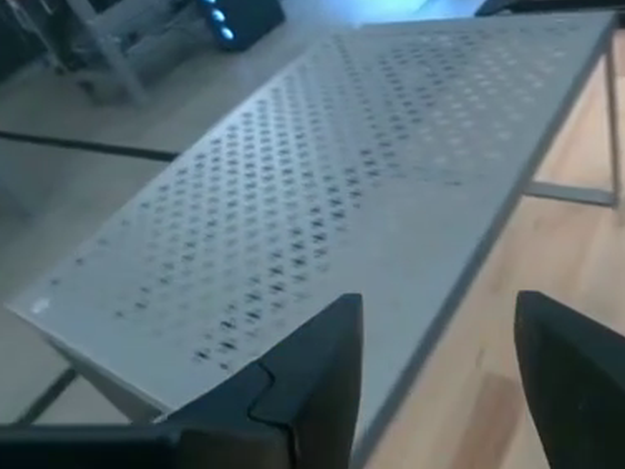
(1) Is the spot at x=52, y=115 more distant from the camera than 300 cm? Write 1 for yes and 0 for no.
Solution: 1
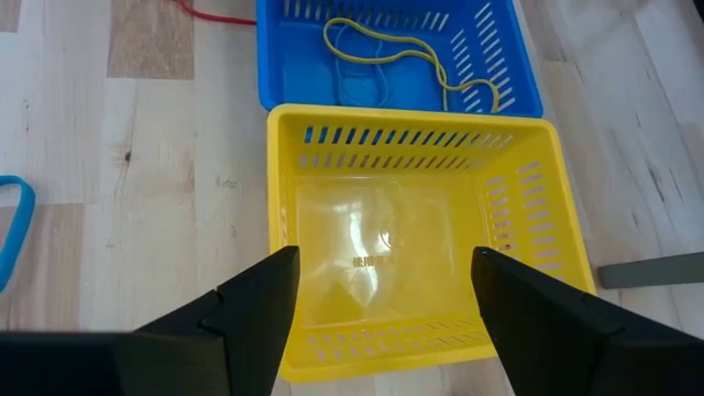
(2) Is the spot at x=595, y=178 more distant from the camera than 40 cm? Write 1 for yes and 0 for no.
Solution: 0
